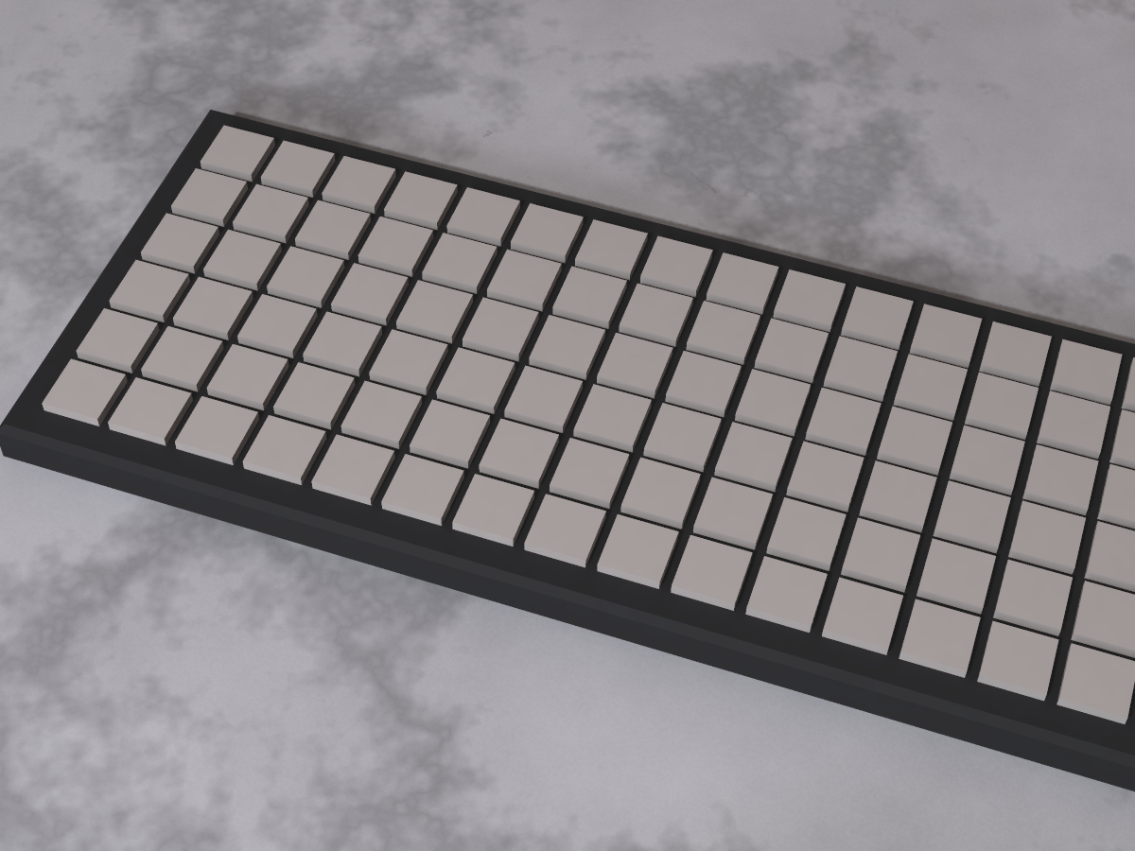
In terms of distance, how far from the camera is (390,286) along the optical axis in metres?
0.544

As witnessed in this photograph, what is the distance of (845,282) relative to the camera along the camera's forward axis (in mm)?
551

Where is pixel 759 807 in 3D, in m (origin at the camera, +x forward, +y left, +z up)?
(0.466, -0.045, -0.090)

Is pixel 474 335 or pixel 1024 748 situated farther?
pixel 474 335

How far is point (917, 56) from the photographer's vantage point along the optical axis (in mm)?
631

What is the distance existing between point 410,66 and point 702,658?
0.766ft

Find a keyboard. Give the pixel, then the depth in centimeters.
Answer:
[622, 433], 51.3 centimeters

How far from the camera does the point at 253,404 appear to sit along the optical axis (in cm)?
52.0

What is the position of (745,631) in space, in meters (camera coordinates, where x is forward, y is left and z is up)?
(0.480, -0.043, -0.050)

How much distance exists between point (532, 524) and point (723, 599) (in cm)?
5.2

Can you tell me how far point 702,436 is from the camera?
20.20 inches

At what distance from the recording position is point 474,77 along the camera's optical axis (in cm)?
62.2

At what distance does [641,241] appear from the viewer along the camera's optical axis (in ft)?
1.823

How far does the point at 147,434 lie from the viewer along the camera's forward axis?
0.512 m

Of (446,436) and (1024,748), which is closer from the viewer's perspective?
(1024,748)

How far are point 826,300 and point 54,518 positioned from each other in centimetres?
21.3

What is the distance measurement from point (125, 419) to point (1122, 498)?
0.255 meters

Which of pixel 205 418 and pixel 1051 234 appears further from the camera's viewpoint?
pixel 1051 234
